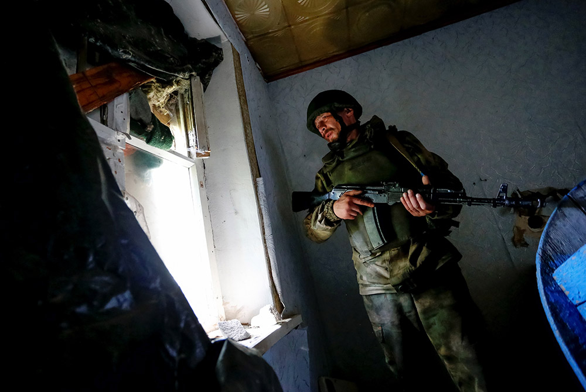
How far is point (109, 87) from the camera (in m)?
0.912
